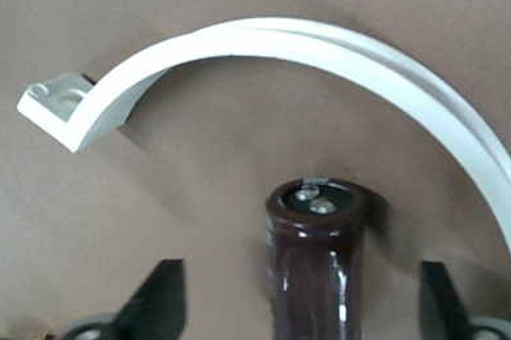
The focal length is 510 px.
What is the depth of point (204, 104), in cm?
16.9
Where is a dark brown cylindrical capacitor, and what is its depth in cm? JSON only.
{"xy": [316, 212], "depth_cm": 14.7}
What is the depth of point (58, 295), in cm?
22.3
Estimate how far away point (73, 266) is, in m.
0.214
